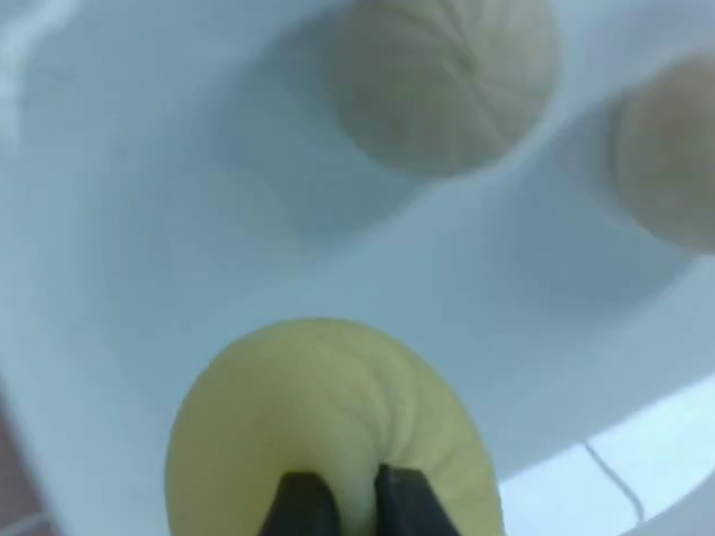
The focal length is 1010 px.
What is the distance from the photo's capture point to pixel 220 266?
0.247 meters

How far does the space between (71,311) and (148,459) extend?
4.2 centimetres

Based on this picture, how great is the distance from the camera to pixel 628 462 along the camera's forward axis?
27.8 centimetres

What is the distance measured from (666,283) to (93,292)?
0.150 m

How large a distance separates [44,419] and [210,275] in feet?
0.171

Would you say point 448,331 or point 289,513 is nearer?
point 289,513

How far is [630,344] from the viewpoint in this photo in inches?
10.81

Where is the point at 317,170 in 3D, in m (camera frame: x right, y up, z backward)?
(-0.010, 0.024, -0.249)

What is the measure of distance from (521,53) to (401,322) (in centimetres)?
7.6

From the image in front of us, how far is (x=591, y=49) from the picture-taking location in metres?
0.262

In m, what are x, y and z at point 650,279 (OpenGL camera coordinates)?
(0.078, -0.003, -0.273)

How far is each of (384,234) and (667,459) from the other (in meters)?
0.101

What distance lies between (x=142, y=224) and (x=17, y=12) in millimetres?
55

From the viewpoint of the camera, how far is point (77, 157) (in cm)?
23.3

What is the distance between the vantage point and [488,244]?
262mm

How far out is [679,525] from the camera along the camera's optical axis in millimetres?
282

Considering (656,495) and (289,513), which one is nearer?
(289,513)

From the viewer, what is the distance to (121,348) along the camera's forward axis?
24.2 cm

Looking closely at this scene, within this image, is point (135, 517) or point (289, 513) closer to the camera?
point (289, 513)

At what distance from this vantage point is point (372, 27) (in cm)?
22.4

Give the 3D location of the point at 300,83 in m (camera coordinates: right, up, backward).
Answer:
(-0.014, 0.045, -0.245)
